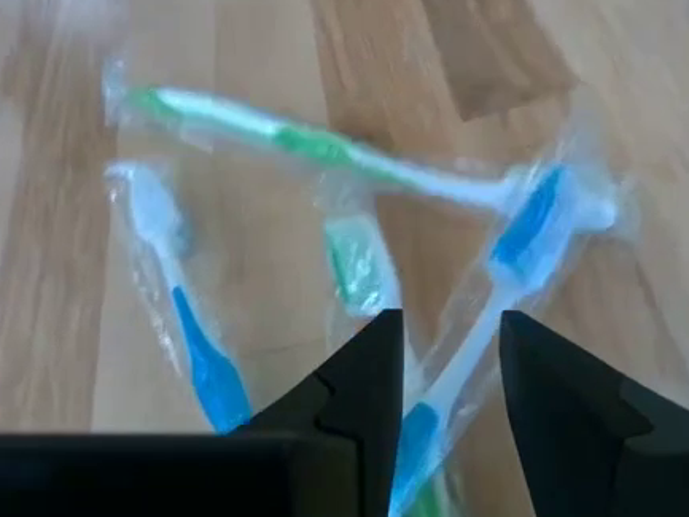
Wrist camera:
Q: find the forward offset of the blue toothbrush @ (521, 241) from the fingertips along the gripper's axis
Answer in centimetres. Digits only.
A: 4
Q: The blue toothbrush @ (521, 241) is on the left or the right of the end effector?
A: right
